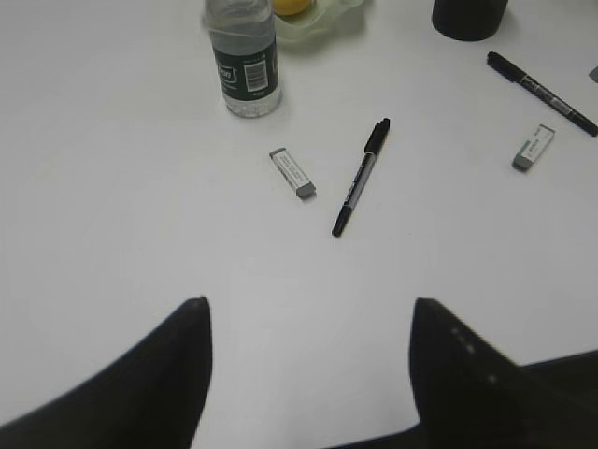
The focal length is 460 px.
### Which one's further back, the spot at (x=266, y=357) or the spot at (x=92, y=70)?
The spot at (x=92, y=70) sits farther back.

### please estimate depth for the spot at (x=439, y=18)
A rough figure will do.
Approximately 53 centimetres.

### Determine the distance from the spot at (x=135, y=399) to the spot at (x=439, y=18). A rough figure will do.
The distance is about 55 centimetres.

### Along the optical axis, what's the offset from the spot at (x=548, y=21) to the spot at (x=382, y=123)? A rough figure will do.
About -9 centimetres.

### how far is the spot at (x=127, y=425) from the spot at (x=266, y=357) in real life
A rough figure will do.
About 27 centimetres, straight-line.

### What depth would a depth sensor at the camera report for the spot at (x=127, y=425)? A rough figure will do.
I'd say 7 centimetres.

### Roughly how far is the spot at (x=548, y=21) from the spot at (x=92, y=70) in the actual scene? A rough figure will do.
52 centimetres or so.

